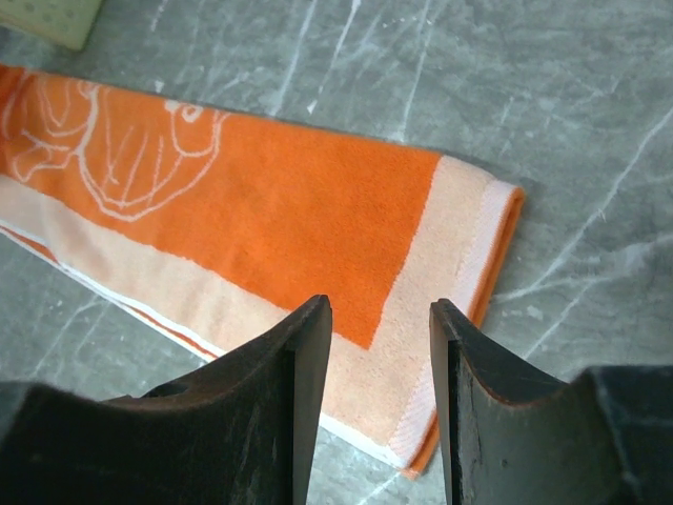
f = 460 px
Lateral offset, tool tip to the towel at pixel [213, 213]?
Left: 5.0 in.
Along the gripper's forward direction, how far do the fingertips have left to the towel at pixel [213, 213]?
About 5.9 in.
